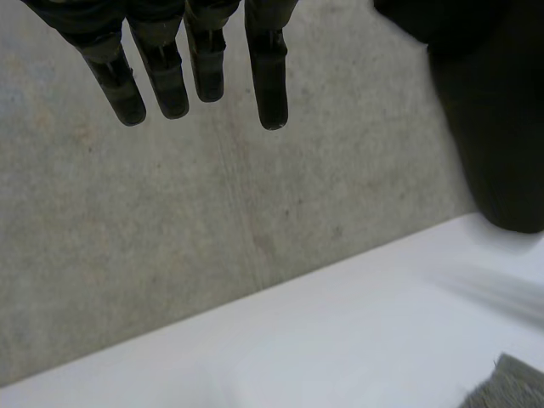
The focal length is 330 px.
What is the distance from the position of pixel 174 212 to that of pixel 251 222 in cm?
16.1

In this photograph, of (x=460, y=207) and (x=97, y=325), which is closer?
(x=97, y=325)

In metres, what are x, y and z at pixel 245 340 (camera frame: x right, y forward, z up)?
(-0.045, 0.549, -0.221)

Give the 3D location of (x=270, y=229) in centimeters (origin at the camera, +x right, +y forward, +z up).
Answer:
(-0.5, 73.7, -4.9)

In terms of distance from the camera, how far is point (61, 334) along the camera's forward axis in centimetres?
62.1

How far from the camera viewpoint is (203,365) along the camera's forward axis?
1.664ft

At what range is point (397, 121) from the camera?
81.7cm

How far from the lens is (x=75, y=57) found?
1.917 feet

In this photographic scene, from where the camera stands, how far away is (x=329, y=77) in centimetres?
74.6

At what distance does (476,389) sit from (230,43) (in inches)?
26.72

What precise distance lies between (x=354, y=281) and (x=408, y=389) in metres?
0.311

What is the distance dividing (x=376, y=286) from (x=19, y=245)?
2.131 feet

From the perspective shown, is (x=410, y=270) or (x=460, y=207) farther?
(x=460, y=207)

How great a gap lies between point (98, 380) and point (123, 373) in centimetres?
4.3

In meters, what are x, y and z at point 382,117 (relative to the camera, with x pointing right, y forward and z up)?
(0.263, 0.802, 0.215)

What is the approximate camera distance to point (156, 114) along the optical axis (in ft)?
2.092

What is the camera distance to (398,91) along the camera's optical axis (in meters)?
0.810

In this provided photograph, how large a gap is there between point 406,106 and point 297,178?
34.2 cm

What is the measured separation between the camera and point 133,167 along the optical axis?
634mm

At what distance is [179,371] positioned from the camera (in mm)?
506

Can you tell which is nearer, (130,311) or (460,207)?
(130,311)
